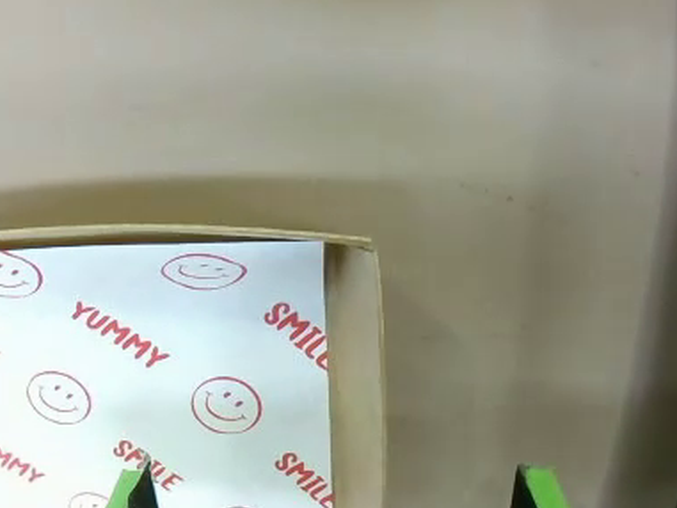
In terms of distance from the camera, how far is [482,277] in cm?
14.5

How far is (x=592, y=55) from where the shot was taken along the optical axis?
4.98 inches

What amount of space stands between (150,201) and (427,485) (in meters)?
0.103

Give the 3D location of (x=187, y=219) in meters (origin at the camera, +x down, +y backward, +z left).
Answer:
(-0.008, -0.143, 0.034)

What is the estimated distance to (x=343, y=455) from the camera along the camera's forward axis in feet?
0.532

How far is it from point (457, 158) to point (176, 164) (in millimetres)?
61

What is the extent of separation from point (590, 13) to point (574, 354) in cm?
8.0

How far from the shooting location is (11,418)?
0.154 meters

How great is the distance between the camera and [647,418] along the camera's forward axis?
156 millimetres

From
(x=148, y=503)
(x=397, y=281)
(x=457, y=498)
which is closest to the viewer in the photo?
(x=148, y=503)

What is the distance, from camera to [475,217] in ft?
0.459

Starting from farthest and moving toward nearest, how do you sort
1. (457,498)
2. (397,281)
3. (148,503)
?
(457,498) → (397,281) → (148,503)

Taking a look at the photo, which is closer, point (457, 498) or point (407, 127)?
point (407, 127)

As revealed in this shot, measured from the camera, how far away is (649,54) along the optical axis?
0.125 metres

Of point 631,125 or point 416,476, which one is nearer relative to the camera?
point 631,125

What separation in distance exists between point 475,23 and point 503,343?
74 mm

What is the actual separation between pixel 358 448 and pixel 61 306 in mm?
81

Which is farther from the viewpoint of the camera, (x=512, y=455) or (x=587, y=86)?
(x=512, y=455)

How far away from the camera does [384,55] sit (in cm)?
12.9

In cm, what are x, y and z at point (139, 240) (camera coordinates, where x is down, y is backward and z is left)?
(-0.3, -12.7, 4.0)

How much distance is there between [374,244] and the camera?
14.3cm

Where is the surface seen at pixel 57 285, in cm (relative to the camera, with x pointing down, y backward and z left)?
(0.6, -13.2, 6.1)

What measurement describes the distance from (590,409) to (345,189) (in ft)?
0.280
